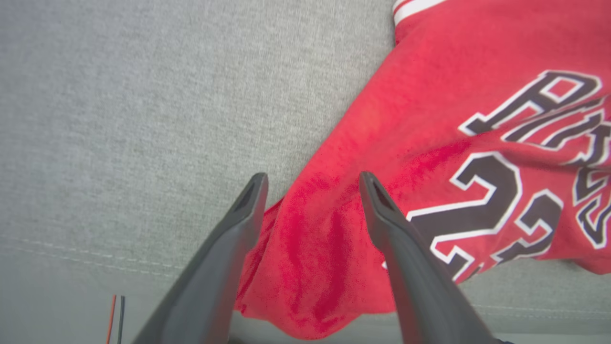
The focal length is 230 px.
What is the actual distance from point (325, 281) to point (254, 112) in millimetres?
102

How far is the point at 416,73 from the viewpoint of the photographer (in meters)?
0.136

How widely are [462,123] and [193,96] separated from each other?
0.143m

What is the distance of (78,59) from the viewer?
0.418ft

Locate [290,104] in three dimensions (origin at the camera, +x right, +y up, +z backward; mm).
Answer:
(-8, 36, -143)

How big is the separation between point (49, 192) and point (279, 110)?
0.431 feet

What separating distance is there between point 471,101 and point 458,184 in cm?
4.3

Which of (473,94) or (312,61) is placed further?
(312,61)

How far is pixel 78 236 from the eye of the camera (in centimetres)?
11.9

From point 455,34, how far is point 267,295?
17.9 centimetres

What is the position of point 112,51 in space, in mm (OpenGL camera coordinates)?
(-112, 65, -131)

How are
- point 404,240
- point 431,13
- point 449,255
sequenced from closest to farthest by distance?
point 404,240, point 449,255, point 431,13

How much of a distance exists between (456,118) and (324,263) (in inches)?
3.86

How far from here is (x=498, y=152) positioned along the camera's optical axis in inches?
4.65

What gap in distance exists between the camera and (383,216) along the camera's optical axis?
0.256 feet

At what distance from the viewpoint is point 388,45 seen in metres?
0.162

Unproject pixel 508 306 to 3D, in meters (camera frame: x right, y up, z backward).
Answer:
(0.137, -0.097, -0.148)

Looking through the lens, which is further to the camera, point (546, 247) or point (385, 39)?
point (385, 39)

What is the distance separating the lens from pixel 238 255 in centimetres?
7.1

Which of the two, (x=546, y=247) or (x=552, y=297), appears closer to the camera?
(x=546, y=247)

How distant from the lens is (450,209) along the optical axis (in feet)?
0.393

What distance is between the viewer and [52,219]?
0.117 m

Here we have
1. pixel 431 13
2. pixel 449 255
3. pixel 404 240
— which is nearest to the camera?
pixel 404 240
